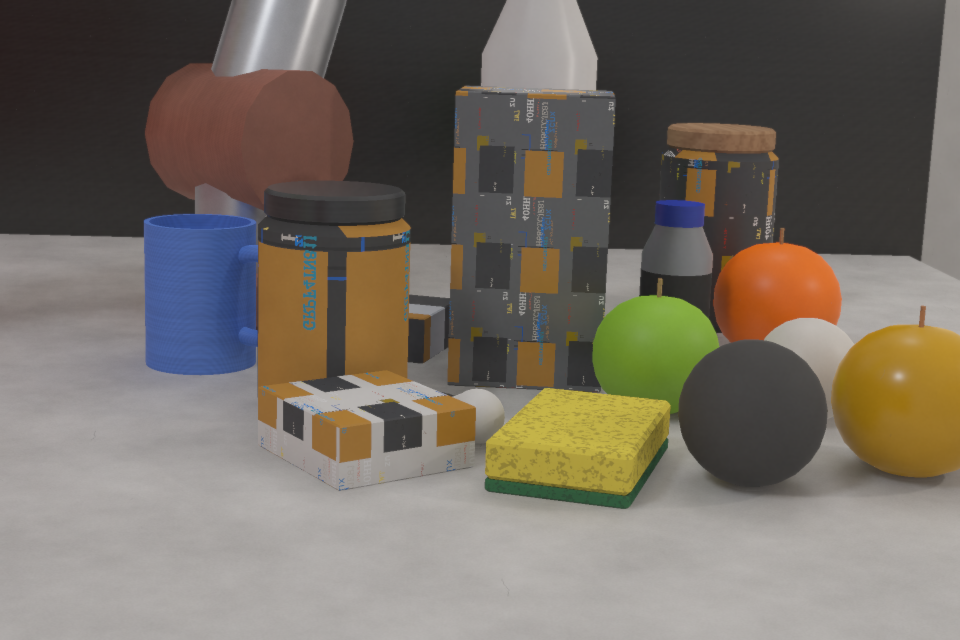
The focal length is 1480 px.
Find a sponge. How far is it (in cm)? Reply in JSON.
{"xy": [579, 448], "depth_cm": 65.3}
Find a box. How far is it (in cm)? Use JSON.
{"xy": [529, 236], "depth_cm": 83.5}
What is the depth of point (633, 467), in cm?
65.1
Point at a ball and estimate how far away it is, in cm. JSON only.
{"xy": [752, 413], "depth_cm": 65.3}
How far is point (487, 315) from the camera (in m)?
0.846
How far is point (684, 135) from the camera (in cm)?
100.8
